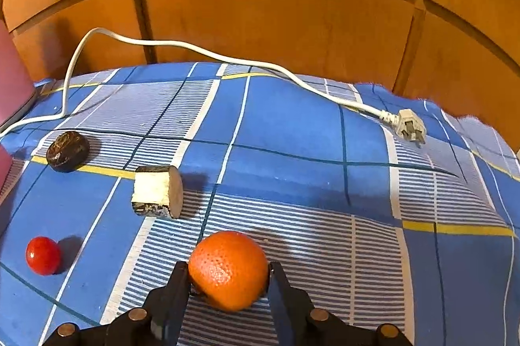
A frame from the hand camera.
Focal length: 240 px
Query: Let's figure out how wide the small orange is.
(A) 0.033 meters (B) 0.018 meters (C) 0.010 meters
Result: A
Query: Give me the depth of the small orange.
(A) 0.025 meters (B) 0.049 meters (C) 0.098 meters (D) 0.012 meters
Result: C
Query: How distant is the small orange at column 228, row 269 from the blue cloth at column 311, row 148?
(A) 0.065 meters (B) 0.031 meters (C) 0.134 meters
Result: C
